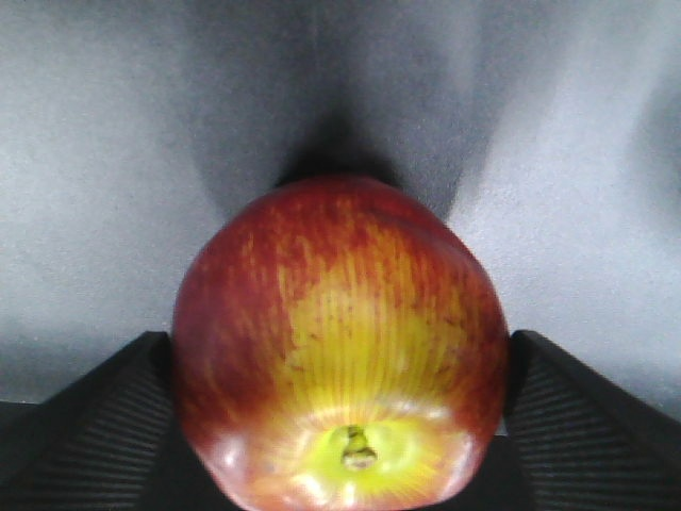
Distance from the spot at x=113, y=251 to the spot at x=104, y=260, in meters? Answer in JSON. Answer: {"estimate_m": 0.005}
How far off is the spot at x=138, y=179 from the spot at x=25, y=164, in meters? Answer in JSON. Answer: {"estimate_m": 0.033}
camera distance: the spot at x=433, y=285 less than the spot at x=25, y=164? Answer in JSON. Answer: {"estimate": true}
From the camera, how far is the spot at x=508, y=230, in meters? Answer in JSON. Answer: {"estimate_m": 0.162}
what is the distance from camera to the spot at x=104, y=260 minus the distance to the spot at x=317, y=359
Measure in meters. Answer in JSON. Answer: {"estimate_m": 0.085}
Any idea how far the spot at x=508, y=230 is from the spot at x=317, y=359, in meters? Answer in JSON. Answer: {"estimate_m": 0.092}
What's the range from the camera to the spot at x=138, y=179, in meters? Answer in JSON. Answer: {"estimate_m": 0.160}
